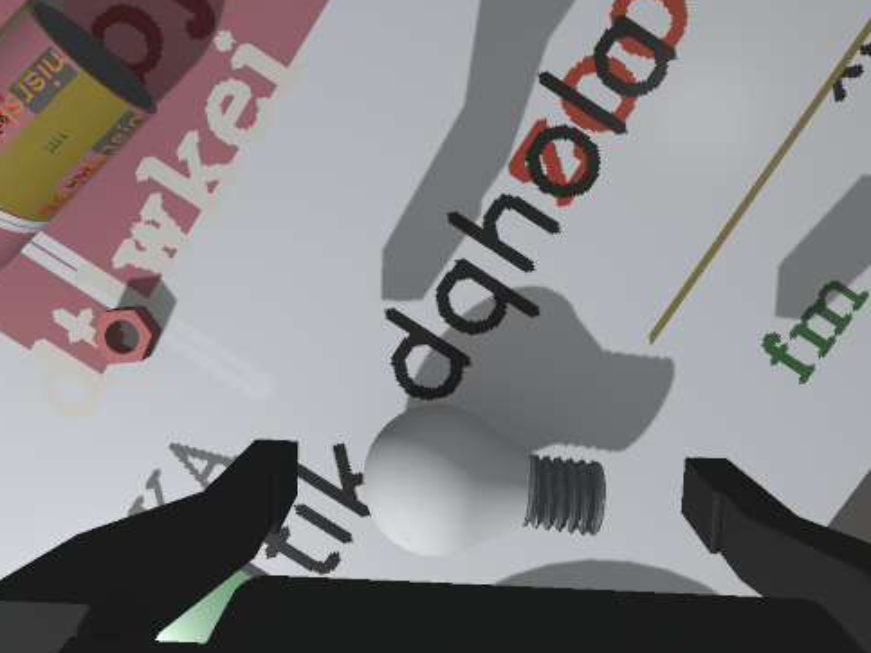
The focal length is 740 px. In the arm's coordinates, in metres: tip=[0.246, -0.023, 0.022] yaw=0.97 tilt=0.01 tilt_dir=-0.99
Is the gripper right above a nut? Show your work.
Nut: at (112, 341)
Where the gripper would land: (488, 464)
Gap right in the picture ≈ -0.091 m
Gap up in the picture ≈ 0.019 m
Picture right, in the arm's axes = (cos(yaw), sin(yaw)) = (cos(0.97), sin(0.97)) = (0.565, 0.825)
Picture up, in the arm's axes = (-sin(yaw), cos(yaw)) = (-0.825, 0.565)
Move = gap right * picture right + gap up * picture up = -0.091 * (0.565, 0.825) + 0.019 * (-0.825, 0.565) = (-0.067, -0.064) m
Target = tip + move = (0.246, -0.023) + (-0.067, -0.064) = (0.179, -0.087) m
Distance to move = sqrt((-0.067)^2 + (-0.064)^2) = 0.093 m
Lined up (within 0.02 m)? 0.093 >= 0.02, so no
